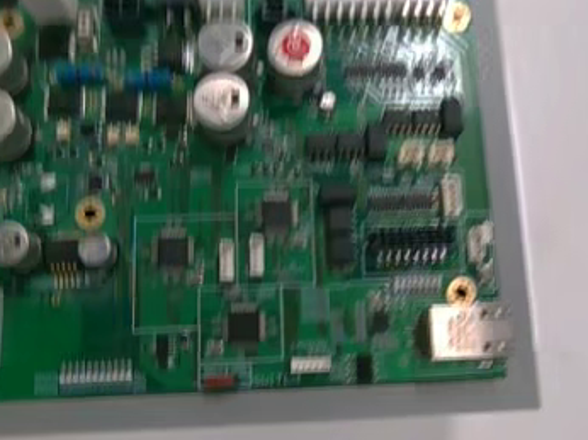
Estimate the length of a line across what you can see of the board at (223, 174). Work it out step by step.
True size ≈ 12.6 cm
Edges: (217, 12), (231, 389)
Apparent size = √((231 − 217)² + (389 − 12)²) = 377 px
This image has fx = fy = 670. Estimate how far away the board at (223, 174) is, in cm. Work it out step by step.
Depth = focal length × true size / apparent size = 670 × 12.6 / 377 = 22.4 cm
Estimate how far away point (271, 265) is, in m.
0.217
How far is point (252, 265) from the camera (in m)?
0.215
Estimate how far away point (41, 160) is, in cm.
21.8
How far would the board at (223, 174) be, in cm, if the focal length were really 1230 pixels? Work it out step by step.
Depth = focal length × true size / apparent size = 1230 × 12.6 / 377 = 41.1 cm
